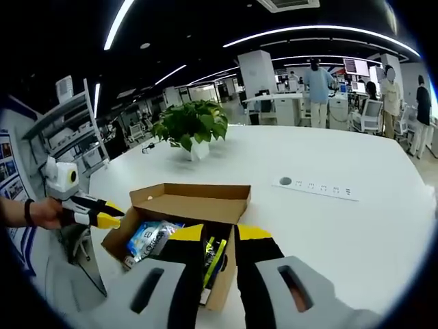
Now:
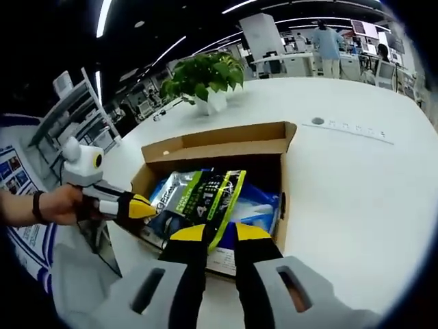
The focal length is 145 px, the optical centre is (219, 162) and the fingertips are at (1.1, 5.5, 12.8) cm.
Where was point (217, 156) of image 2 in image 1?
[187, 217]
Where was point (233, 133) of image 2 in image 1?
[207, 190]
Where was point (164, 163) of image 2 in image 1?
[147, 210]
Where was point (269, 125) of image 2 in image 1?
[238, 188]
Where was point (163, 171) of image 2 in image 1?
[146, 214]
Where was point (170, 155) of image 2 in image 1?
[152, 201]
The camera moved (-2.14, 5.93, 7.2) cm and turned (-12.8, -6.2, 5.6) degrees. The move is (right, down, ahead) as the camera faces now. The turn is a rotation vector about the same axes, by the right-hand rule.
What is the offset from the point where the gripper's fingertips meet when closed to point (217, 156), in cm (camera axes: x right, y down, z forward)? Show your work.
Match in image 1: (187, 217)
Lens distortion: too large to triangulate
Depth ≈ 21.5 cm
Right of the camera = (x − centre x) × depth ÷ focal length = (217 − 219) × 21.5 ÷ 145 = -0.3 cm
Down from the camera = (y − centre y) × depth ÷ focal length = (156 − 162) × 21.5 ÷ 145 = -0.9 cm
Offset = (right, down, depth) − fingertips = (-0.3, -0.9, 21.5) − (1.1, 5.5, 12.8) = (-1.4, -6.4, 8.7) cm
Between the fingers? no
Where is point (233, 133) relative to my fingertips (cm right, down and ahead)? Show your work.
Match in image 1: (207, 190)
Lens distortion: small
Corrected for the turn = (207, 190) rotated by (12.8, 6.2, -5.6) degrees = (224, 158)
Disparity in y = 158 − 133 = 25 px
Pixels from centre = 158 − 162 = -4 px
Depth = (focal length × move down − pixels from centre × move ahead) ÷ disparity = (145 × 5.93 − (-4) × 7.2) ÷ 25 = (859.85 − (-28.8)) ÷ 25 = 888.65 ÷ 25 = 35.5 cm
Right of the camera ≈ 3.4 cm
Down from the camera ≈ -7.3 cm
Offset = (right, down, depth) − fingertips = (3.4, -7.3, 35.5) − (1.1, 5.5, 12.8) = (2.3, -12.8, 22.7) cm
Between the fingers? no
